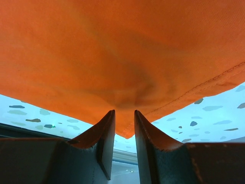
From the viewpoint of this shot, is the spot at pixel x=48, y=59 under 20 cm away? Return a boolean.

True

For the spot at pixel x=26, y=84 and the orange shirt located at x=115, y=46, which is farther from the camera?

spot at pixel x=26, y=84

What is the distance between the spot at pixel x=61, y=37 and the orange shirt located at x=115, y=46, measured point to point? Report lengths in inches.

1.3

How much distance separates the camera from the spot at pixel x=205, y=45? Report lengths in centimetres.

9.5

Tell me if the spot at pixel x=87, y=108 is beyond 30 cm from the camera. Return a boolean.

False

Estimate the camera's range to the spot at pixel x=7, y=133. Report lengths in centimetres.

20.9

